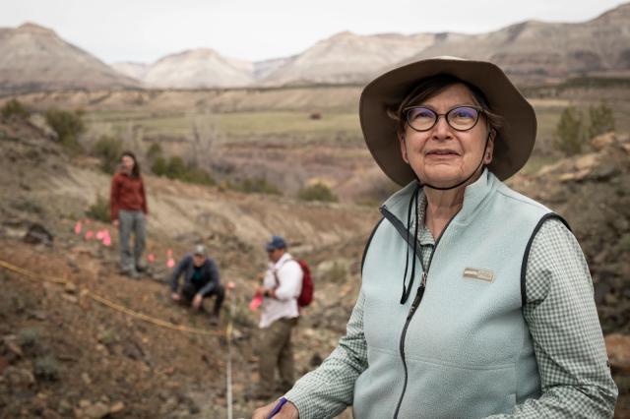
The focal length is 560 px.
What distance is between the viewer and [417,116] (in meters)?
1.79

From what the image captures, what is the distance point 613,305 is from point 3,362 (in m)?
6.88

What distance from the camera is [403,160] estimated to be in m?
2.18

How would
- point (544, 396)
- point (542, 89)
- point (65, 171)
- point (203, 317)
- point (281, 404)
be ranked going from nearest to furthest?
point (544, 396) < point (281, 404) < point (203, 317) < point (65, 171) < point (542, 89)

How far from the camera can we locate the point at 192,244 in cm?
1577

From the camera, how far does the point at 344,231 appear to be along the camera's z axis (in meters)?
21.7

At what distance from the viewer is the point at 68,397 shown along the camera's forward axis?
5.89 metres

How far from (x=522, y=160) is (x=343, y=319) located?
8675 mm

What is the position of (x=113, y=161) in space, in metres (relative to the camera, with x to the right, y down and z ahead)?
(-8.83, -2.09, 24.58)

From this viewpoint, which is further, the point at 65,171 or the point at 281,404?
the point at 65,171

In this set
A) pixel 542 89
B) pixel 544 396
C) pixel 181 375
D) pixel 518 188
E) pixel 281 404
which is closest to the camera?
pixel 544 396

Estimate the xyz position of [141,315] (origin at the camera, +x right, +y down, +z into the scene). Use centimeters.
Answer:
(-252, 153, 812)

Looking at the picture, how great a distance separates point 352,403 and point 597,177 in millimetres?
10902

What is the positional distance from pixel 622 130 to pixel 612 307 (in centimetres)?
3114

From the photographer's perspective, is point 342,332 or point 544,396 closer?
point 544,396

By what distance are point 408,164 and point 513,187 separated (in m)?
12.8

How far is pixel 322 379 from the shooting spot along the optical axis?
74.5 inches

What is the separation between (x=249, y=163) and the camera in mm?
37250

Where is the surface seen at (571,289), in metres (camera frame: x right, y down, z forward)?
(0.65, 0.20, 1.43)

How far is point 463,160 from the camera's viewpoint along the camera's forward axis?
1.70 meters

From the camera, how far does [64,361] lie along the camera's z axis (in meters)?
6.45

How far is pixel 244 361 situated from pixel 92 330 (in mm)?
2180

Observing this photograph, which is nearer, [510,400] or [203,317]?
[510,400]
